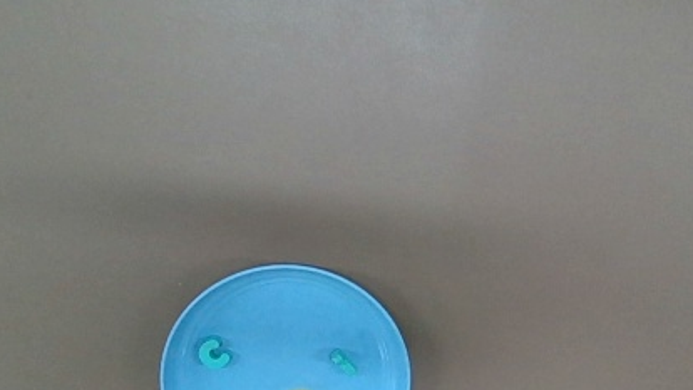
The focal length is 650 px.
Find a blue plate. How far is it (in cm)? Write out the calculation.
Position in the image: (285, 365)
Edges: (161, 378), (409, 378)
Apparent size = 409 - 161 = 248 px
Real size ≈ 19.7 cm
Depth = focal length · real size / apparent size = 650 · 19.7 / 248 = 51.6 cm
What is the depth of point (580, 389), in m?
0.57
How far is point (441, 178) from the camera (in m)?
0.51
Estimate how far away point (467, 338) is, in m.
0.55
